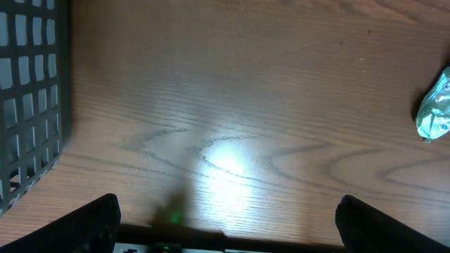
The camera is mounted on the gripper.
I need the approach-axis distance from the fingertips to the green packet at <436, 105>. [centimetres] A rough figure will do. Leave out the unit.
22

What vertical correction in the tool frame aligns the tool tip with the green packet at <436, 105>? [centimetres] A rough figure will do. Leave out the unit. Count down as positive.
4

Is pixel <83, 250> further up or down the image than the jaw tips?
down

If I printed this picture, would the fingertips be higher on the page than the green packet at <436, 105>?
no

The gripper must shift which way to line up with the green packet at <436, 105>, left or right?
right

